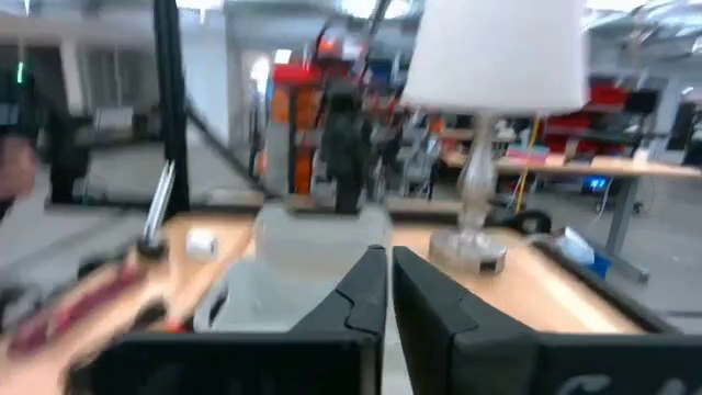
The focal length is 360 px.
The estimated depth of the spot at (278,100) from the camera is 271.9cm.
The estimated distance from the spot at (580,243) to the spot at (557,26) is 209.8cm.
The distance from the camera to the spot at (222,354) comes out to 3.5cm.
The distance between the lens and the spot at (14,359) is 33.6cm.
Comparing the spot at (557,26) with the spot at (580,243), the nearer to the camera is the spot at (557,26).
